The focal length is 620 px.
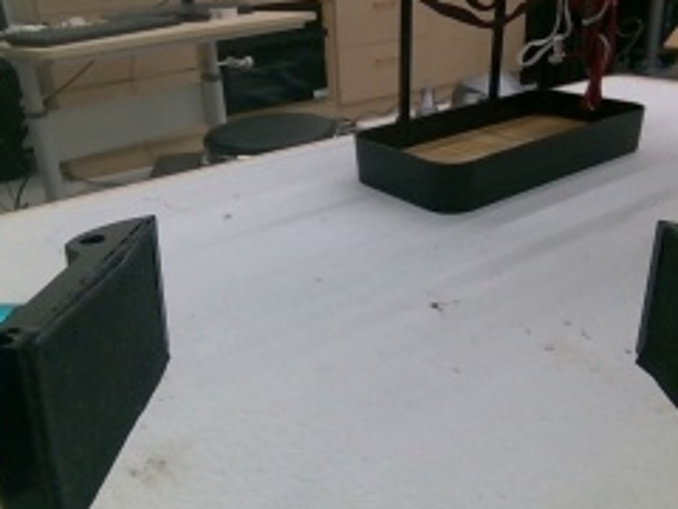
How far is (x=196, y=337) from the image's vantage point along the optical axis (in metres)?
0.247

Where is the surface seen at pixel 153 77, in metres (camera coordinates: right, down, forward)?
(-0.560, -0.536, 1.835)

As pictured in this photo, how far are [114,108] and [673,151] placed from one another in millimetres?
1658

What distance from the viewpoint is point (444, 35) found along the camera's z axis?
2485mm

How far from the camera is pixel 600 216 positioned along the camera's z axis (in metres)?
0.360

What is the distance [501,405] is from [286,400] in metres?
0.070

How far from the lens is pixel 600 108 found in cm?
47.7

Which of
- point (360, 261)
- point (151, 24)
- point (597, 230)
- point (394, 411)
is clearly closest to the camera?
point (394, 411)

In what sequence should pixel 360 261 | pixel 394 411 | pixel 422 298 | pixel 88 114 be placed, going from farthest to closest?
1. pixel 88 114
2. pixel 360 261
3. pixel 422 298
4. pixel 394 411

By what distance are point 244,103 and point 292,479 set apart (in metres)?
2.126

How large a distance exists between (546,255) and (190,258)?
183mm

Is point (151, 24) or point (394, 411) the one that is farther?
point (151, 24)

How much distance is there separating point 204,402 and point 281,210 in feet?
0.652

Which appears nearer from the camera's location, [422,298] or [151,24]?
[422,298]

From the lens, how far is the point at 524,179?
1.229 ft

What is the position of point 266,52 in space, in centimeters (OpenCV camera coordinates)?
(-25.8, -72.5, 216.8)

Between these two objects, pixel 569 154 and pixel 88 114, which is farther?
pixel 88 114

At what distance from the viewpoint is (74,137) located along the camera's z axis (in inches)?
69.55

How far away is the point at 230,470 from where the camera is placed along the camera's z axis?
0.578 feet

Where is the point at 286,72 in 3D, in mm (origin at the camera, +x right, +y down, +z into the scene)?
(-192, -674, 2236)

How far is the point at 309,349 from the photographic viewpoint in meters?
0.235

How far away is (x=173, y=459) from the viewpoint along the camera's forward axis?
18.2 cm

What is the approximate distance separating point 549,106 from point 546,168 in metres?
0.160
